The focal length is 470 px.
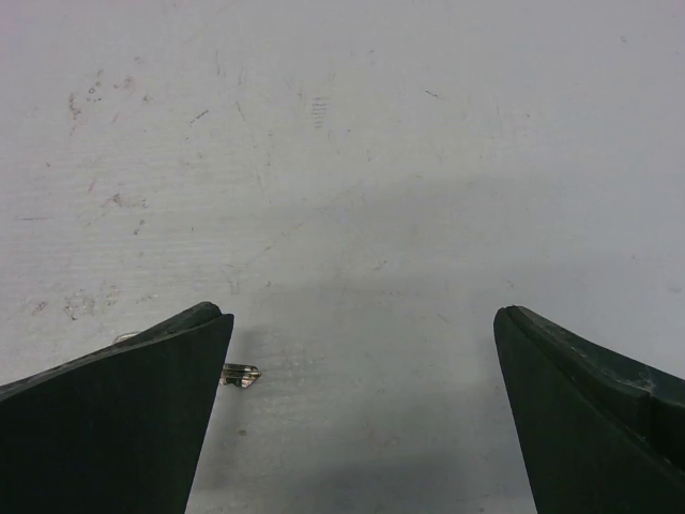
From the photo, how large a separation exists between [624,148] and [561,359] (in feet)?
0.558

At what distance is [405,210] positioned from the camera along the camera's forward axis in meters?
0.200

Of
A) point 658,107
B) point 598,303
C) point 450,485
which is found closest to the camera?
point 450,485

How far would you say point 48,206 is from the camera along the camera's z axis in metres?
0.191

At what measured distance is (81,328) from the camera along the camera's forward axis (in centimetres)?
17.5

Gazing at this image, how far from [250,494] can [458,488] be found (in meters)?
0.073

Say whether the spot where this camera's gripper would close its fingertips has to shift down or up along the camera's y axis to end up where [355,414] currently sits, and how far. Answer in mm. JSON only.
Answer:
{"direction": "down", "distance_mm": 40}

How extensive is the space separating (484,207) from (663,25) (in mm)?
170

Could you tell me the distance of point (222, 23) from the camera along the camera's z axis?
22.9 centimetres

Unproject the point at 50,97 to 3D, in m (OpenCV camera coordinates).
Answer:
(-0.127, -0.069, 0.208)

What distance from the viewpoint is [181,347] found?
0.384ft

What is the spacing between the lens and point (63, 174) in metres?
0.196

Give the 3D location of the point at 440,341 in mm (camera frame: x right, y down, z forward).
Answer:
(39, 33, 181)

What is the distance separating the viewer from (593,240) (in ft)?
0.659

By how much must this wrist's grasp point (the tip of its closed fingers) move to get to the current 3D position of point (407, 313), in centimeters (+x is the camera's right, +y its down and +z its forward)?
(2.0, 0.4, 3.5)

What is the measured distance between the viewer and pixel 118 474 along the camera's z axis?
0.088m

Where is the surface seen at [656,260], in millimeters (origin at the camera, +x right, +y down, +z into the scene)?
(141, 2, 199)

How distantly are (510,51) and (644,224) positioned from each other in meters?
0.110

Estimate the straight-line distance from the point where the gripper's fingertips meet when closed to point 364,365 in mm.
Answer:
36

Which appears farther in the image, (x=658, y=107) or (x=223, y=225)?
(x=658, y=107)

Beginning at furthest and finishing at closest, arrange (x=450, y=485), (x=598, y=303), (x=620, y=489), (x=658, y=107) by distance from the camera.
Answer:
(x=658, y=107) > (x=598, y=303) > (x=450, y=485) > (x=620, y=489)

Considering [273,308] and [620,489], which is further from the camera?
[273,308]

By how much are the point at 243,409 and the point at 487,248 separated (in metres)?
0.117

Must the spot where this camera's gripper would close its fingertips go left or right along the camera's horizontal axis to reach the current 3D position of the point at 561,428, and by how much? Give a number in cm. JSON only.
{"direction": "right", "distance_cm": 4.2}

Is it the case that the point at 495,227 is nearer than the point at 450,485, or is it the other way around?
the point at 450,485

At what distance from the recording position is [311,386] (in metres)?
0.173

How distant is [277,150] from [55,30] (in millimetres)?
120
